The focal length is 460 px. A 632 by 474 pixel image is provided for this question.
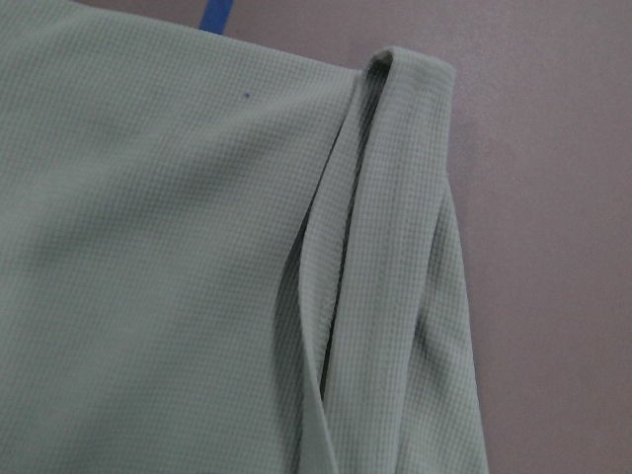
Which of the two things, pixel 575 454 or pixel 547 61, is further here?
pixel 547 61

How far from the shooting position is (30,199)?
0.17m

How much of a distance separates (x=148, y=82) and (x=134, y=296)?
3.26 inches

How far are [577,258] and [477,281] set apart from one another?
0.05 meters

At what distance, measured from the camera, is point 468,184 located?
0.650 ft

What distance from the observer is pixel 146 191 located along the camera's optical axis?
172 millimetres

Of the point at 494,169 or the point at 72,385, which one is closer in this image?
the point at 72,385

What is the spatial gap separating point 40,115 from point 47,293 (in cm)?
6.7

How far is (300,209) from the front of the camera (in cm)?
17.7

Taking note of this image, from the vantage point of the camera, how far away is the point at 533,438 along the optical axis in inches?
7.37

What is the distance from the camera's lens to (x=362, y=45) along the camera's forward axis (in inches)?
7.82

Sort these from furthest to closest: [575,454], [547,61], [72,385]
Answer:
[547,61]
[575,454]
[72,385]

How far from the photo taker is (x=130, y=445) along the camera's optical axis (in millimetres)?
162

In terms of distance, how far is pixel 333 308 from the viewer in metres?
0.18

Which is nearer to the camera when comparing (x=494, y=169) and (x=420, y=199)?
(x=420, y=199)

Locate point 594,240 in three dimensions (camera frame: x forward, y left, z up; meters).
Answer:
(0.203, -0.123, -0.002)

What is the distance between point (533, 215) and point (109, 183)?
175 millimetres

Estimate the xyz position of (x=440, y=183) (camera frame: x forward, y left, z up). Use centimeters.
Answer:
(18.0, -4.9, 2.1)

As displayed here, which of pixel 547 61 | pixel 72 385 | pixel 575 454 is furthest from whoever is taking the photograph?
pixel 547 61

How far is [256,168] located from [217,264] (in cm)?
4.0

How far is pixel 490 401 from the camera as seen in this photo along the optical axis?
7.37 inches

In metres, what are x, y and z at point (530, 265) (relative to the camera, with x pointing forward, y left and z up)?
(0.197, -0.092, -0.013)

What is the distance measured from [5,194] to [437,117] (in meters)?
0.17
